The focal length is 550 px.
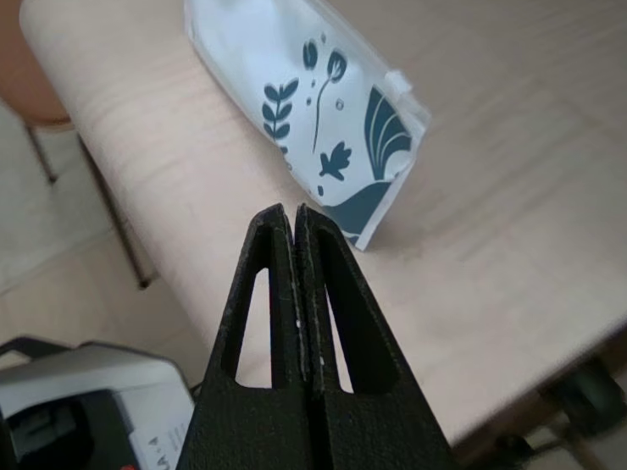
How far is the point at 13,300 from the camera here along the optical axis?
1155 mm

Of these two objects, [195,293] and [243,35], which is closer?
[195,293]

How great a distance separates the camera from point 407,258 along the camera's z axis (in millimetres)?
283

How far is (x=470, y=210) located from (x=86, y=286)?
1.057m

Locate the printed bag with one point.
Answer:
(306,82)

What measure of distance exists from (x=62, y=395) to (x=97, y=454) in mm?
108

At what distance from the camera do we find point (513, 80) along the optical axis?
35.3cm

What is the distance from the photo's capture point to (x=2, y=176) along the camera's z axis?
135.4cm

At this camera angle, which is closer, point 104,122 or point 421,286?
point 421,286

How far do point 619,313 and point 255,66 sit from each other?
0.220 metres

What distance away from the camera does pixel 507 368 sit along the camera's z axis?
0.248m

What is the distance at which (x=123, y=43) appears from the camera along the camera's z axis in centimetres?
38.9

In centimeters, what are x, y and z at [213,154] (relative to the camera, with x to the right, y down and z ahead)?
(-6.1, -4.9, 33.0)

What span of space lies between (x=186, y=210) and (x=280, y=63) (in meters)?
0.096

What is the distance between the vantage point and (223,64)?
34.1cm

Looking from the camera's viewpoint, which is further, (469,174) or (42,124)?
(42,124)

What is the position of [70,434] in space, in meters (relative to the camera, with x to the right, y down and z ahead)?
(-0.371, 0.305, 0.789)

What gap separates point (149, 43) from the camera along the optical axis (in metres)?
0.390
